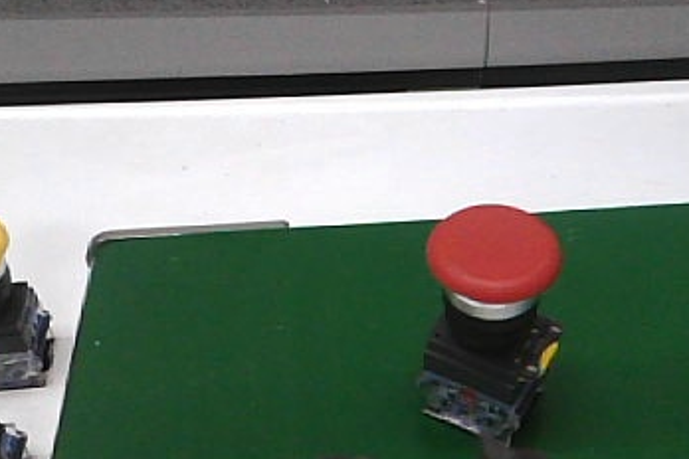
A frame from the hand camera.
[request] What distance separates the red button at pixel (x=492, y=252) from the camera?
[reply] I'd say 27.7cm.
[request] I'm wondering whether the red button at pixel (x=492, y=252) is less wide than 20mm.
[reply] no
